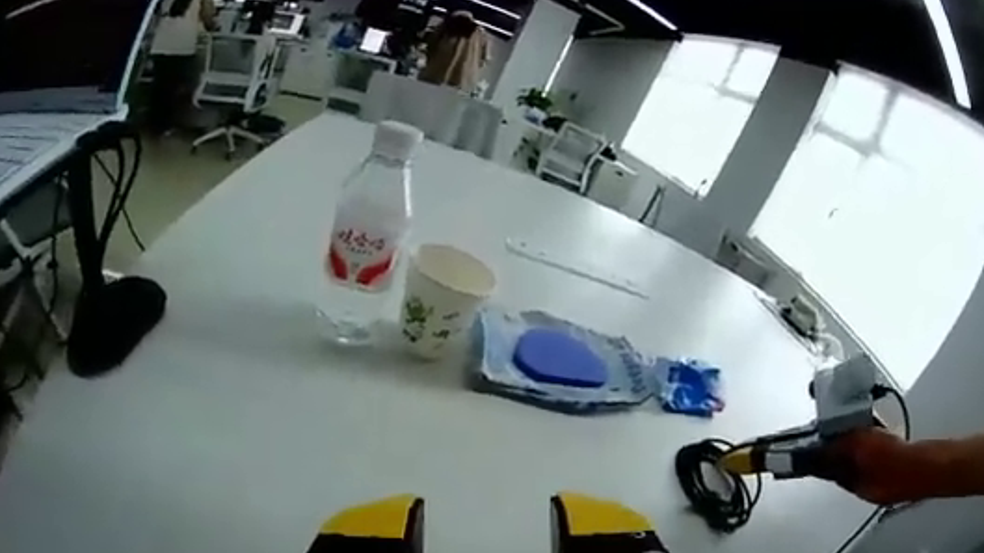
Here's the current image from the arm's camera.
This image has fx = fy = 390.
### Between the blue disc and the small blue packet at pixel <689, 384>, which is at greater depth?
My answer is the small blue packet.

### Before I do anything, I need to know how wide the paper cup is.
I'd put it at 2.4 inches.

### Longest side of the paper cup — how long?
3.7 inches or so.

